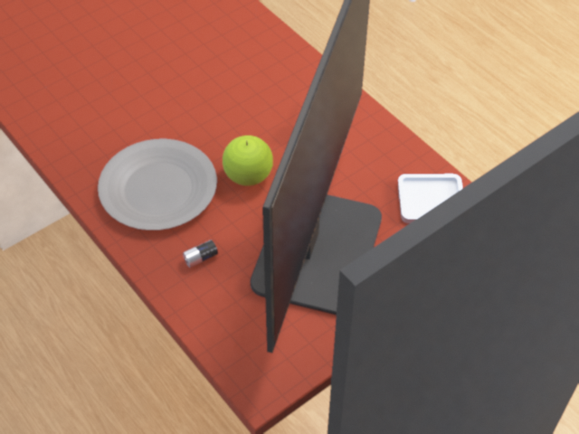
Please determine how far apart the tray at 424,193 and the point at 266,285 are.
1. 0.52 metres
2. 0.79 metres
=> 1.
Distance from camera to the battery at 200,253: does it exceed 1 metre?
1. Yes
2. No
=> 1.
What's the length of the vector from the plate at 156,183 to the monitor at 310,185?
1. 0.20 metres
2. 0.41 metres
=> 2.
